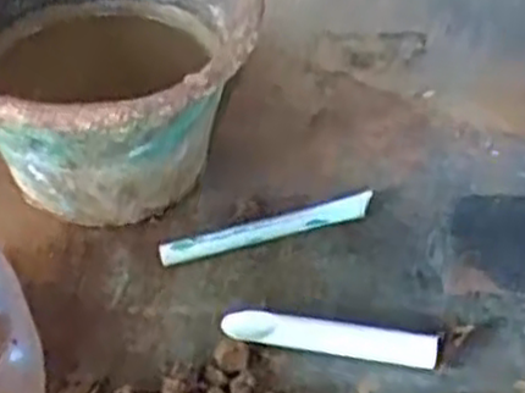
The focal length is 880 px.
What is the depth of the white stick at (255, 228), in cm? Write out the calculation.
Endpoints: (160, 257), (371, 201)
Real size ≈ 17.4 cm
Size in the image = √((371 - 160)² + (257 - 201)²) = 218 px
Depth = focal length × real size / size in the image = 880 × 17.4 / 218 = 70.2 cm
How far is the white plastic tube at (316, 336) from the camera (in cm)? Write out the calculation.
Endpoints: (220, 322), (438, 354)
Real size ≈ 15.6 cm
Size in the image = √((438 - 220)² + (354 - 322)²) = 220 px
Depth = focal length × real size / size in the image = 880 × 15.6 / 220 = 62.4 cm
